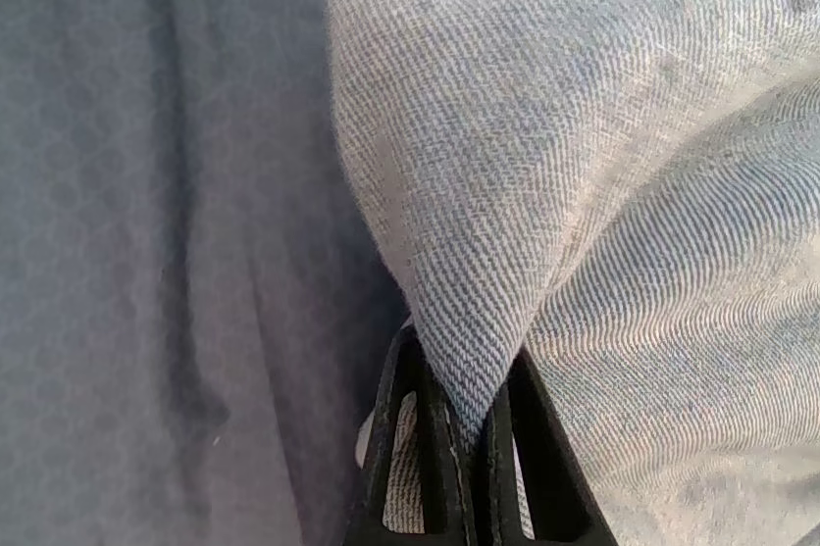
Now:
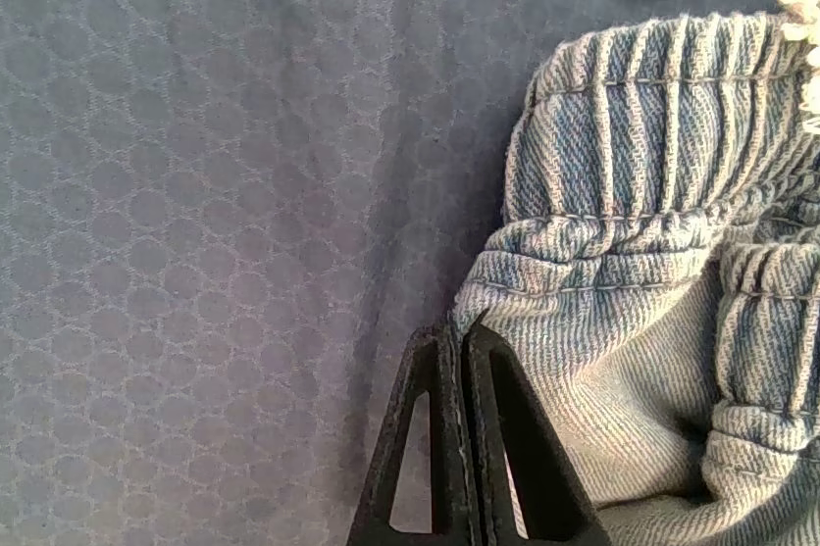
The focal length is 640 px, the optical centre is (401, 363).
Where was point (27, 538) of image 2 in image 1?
out of view
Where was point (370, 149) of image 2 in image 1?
[155, 109]
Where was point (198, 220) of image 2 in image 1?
[11, 176]
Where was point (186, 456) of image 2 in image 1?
[32, 379]
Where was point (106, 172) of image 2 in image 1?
out of view
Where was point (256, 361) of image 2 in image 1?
[82, 293]
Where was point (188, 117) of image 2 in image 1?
out of view
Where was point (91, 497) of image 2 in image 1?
out of view
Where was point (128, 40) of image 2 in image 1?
out of view
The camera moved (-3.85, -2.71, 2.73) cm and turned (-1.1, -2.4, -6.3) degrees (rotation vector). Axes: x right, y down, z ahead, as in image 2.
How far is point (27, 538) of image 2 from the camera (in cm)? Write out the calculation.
In image 1: out of view, so can't triangulate
Depth ≈ 12.3 cm
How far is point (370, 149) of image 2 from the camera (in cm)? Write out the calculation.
In image 1: (155, 109)
Lens distortion: small
With the camera's turn undone = (155, 109) rotated by (1.1, 2.4, 6.3) degrees = (213, 74)
Disparity in x = 213 − 370 = -157 px
Pixels from centre = 213 − 401 = -188 px
Depth = (focal length × move right − pixels from centre × move ahead) ÷ disparity = (640 × (-3.85) − (-188) × 2.73) ÷ (-157) = (-2464 − (-513.24)) ÷ (-157) = -1950.76 ÷ (-157) = 12.4 cm
